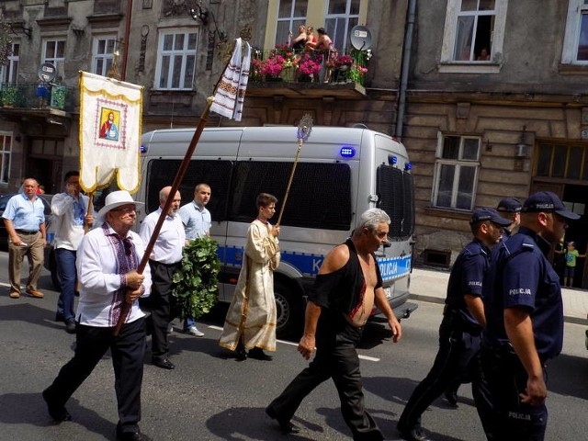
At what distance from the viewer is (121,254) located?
12.6 feet

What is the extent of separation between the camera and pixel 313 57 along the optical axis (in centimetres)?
1580

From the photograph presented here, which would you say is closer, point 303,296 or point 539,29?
point 303,296

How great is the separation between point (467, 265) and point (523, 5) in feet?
40.2

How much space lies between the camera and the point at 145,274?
13.1ft

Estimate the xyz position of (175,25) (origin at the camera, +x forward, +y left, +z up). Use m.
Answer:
(19.19, 3.96, 6.55)

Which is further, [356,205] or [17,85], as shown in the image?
[17,85]

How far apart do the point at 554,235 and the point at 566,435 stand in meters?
2.32

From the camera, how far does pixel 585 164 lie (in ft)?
45.8

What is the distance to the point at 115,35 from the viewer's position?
67.6ft

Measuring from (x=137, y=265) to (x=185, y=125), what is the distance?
15541 mm

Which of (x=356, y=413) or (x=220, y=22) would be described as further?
(x=220, y=22)

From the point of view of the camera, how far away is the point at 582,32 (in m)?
13.8

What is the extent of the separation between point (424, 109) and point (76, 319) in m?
12.9

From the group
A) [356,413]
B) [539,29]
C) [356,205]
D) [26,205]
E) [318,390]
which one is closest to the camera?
[356,413]

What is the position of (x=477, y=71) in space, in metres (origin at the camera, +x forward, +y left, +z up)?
(14.69, -4.71, 3.83)

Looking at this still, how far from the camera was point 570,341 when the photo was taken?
8.28 metres

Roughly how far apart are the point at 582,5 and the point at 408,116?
15.8ft

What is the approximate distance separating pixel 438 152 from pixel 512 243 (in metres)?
12.6

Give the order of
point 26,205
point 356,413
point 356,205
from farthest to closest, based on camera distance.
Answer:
1. point 26,205
2. point 356,205
3. point 356,413

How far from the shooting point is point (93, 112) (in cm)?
605

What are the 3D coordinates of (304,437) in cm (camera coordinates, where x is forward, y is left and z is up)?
(405, -7, -154)

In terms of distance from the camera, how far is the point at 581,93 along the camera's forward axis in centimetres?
1352
